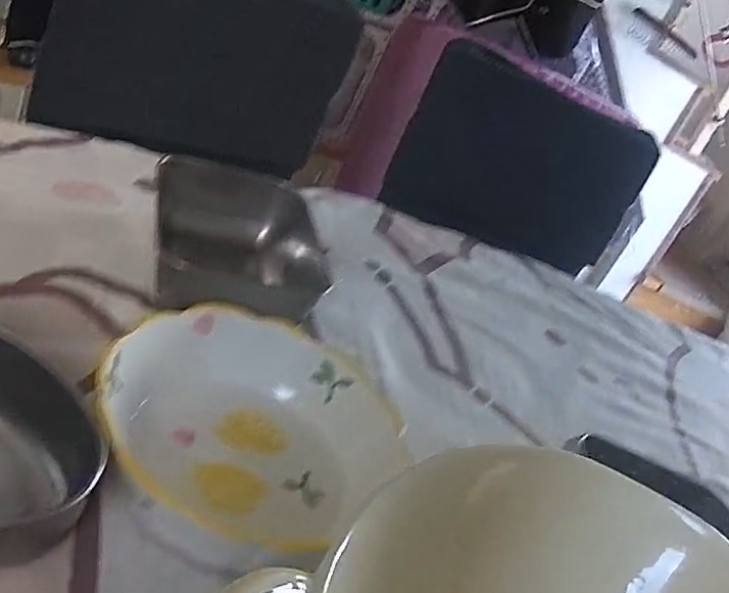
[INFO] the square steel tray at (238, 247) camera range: 21.0 inches.
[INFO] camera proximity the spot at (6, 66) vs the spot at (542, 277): The spot at (542, 277).
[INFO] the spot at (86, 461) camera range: 11.3 inches.
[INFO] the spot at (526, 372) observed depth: 22.5 inches.
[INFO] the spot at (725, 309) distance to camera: 114.7 inches.
